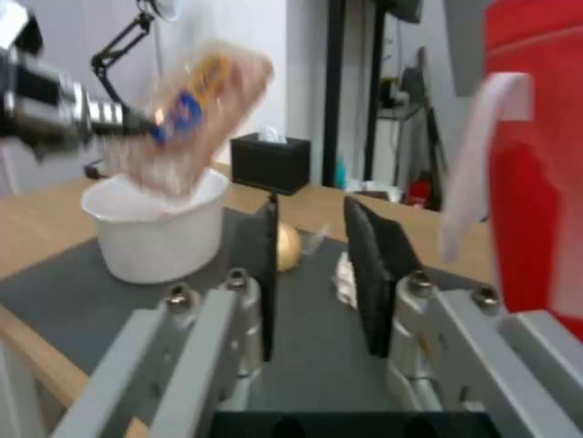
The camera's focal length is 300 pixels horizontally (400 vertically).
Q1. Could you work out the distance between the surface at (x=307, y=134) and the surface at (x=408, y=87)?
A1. 160.1 centimeters

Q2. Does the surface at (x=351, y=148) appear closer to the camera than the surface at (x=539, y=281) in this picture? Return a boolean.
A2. false

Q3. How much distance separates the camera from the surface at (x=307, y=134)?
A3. 106.3 centimeters

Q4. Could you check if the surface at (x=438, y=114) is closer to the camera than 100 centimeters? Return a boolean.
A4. false

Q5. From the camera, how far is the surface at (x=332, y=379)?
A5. 33.0 centimeters

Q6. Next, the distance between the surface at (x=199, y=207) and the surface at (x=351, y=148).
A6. 111.5 centimeters

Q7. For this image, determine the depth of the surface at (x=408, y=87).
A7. 230.1 centimeters

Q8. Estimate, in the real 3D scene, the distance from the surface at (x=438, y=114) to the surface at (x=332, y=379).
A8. 274.5 centimeters

